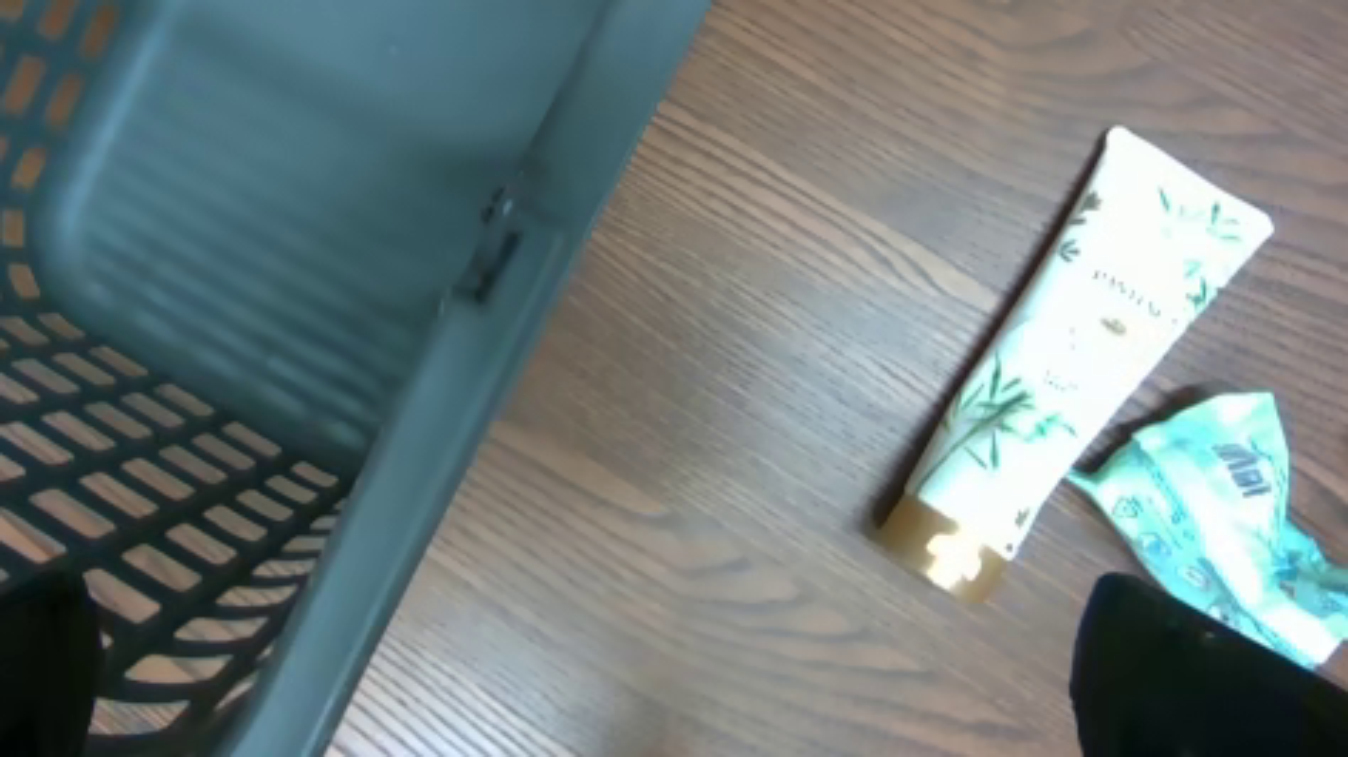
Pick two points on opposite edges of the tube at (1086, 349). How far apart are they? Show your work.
Physical size ≈ 21.1 cm
Endpoints: (942, 585), (1193, 175)
Apparent size = sqrt((1193 - 942)^2 + (585 - 175)^2) = 481 px
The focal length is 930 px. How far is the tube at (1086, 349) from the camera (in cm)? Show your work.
Distance from the camera = focal length * physical size / apparent size = 930 * 21.1 / 481 = 40.8 cm
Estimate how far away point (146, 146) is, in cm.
46.3
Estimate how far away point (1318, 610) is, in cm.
35.9
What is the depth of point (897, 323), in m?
0.42
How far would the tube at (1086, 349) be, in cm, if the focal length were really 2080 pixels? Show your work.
Distance from the camera = focal length * physical size / apparent size = 2080 * 21.1 / 481 = 91.2 cm
